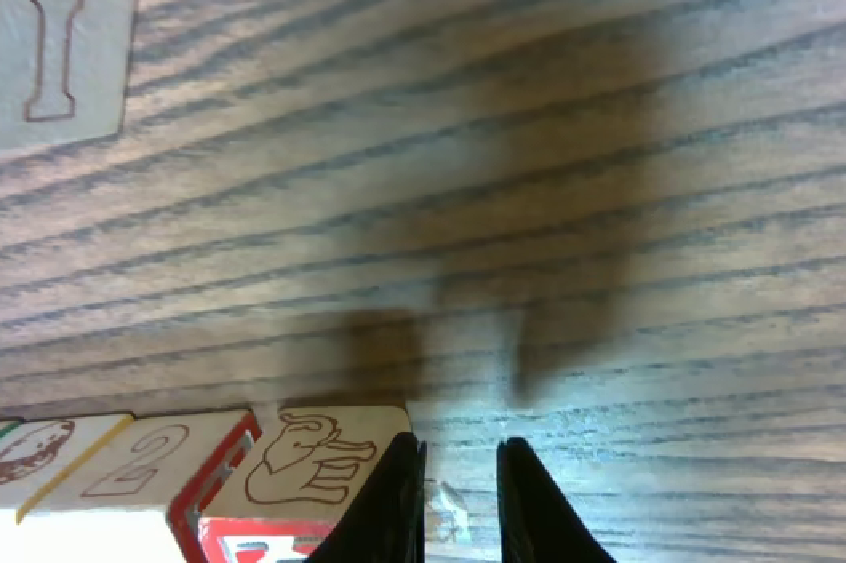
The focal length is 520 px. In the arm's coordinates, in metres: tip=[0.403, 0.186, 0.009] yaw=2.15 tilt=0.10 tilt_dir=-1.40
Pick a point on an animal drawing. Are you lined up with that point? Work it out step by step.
Animal drawing: pixel (315, 451)
Going straight down, the gripper lands at: (482, 414)
Offset right in the picture ≈ -0.029 m
Offset up in the picture ≈ 0.001 m
Picture right, in the arm's axes = (cos(yaw), sin(yaw)) = (cos(2.15), sin(2.15)) = (-0.547, 0.837)
Picture up, in the arm's axes = (-sin(yaw), cos(yaw)) = (-0.837, -0.547)
Move = offset right × picture right + offset up × picture up = -0.029 × (-0.547, 0.837) + 0.001 × (-0.837, -0.547) = (0.015, -0.025) m
Goal = tip + move = (0.403, 0.186) + (0.015, -0.025) = (0.418, 0.161) m
Distance to move = √(0.015² + (-0.025)²) = 0.029 m
Lined up (within 0.02 m)? 0.029 ≥ 0.02, so no
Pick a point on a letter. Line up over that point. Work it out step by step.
Letter: pixel (50, 59)
Going straight down, the gripper lands at: (482, 414)
Offset right in the picture ≈ -0.061 m
Offset up in the picture ≈ 0.069 m
Picture right, in the arm's axes = (cos(yaw), sin(yaw)) = (cos(2.15), sin(2.15)) = (-0.547, 0.837)
Picture up, in the arm's axes = (-sin(yaw), cos(yaw)) = (-0.837, -0.547)
Move = offset right × picture right + offset up × picture up = -0.061 × (-0.547, 0.837) + 0.069 × (-0.837, -0.547) = (-0.024, -0.089) m
Goal = tip + move = (0.403, 0.186) + (-0.024, -0.089) = (0.379, 0.097) m
Distance to move = √((-0.024)² + (-0.089)²) = 0.092 m
Lined up already (within 0.02 m)? 0.092 ≥ 0.02, so no
